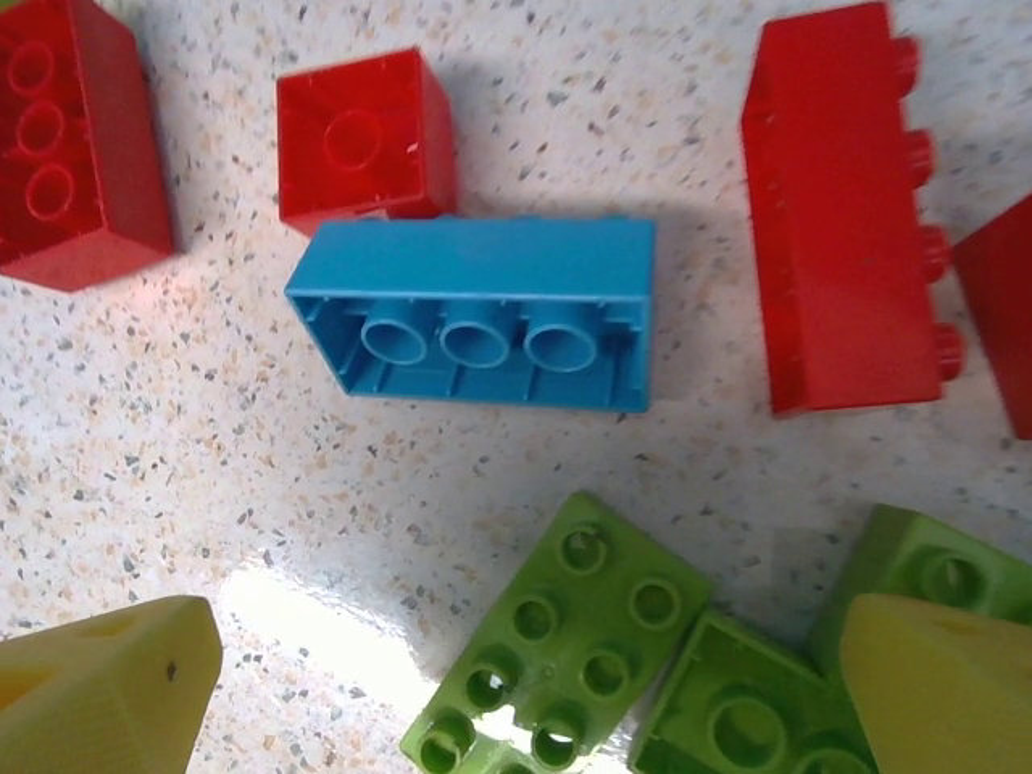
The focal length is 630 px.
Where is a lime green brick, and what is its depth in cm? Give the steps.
Position in the image: (565, 653)
Endpoints: (486, 617), (624, 715)
Apparent size = √((624 - 486)² + (715 - 617)²) = 169 px
Physical size ≈ 3.1 cm
Depth = focal length · physical size / apparent size = 630 · 3.1 / 169 = 11.6 cm
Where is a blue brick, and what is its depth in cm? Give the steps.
Position in the image: (484, 316)
Endpoints: (299, 315), (652, 315)
Apparent size = 652 - 299 = 353 px
Physical size ≈ 6.3 cm
Depth = focal length · physical size / apparent size = 630 · 6.3 / 353 = 11.2 cm
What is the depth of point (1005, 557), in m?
0.10
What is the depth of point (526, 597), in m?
0.12
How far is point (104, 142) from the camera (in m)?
0.14
